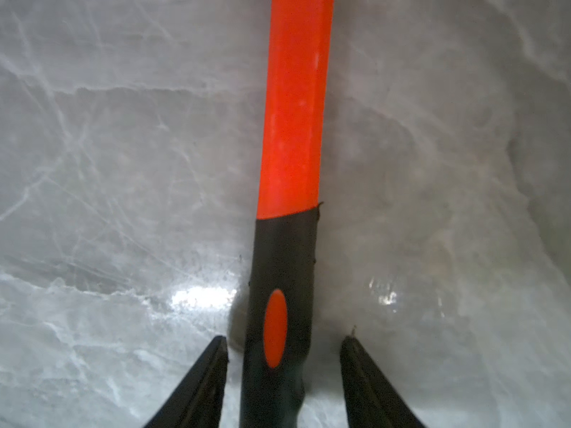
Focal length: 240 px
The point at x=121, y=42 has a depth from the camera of 3 inches.
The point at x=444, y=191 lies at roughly 3 inches from the camera.
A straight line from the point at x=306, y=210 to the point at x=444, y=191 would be 2 inches long.
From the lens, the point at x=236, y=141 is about 4 inches away.
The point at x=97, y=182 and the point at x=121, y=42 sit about 2 inches from each other.
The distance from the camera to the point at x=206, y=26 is 3 inches.
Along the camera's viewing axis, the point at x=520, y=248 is 3 inches out.
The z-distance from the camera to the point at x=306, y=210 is 3 inches.
